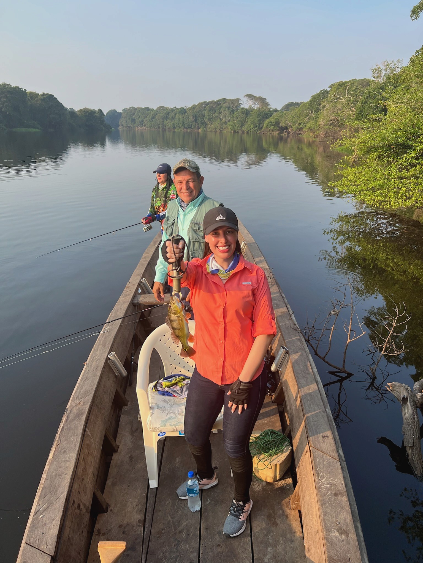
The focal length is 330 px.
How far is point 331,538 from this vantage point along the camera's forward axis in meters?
1.91

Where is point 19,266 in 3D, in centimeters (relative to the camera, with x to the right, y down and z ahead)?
(-664, -52, 1129)

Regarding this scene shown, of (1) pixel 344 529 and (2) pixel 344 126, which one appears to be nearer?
(1) pixel 344 529

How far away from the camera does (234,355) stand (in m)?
2.14

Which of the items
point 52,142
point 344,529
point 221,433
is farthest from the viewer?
point 52,142

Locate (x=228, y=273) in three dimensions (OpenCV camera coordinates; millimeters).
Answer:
(107, -51, 2098)

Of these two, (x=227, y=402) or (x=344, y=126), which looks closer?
(x=227, y=402)

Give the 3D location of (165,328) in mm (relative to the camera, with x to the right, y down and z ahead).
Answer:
(-434, 442, 3086)

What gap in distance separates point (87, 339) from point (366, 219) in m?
14.2

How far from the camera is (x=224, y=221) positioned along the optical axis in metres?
2.01

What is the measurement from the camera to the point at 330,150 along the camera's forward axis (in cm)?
4306

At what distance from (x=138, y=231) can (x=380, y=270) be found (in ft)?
33.5

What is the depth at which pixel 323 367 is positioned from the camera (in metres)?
7.00

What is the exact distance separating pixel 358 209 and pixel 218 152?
30751 millimetres

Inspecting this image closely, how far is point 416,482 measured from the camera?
4820 millimetres

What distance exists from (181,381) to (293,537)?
4.97ft

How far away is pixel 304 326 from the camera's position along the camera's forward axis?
8.09m

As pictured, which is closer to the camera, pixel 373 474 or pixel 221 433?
pixel 221 433

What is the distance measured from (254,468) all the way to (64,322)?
684cm

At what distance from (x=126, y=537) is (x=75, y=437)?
0.91 metres

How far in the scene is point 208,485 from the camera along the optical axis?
281cm

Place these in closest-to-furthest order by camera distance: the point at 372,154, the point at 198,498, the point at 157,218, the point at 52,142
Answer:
the point at 198,498 → the point at 157,218 → the point at 372,154 → the point at 52,142

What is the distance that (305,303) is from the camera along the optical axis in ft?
31.1
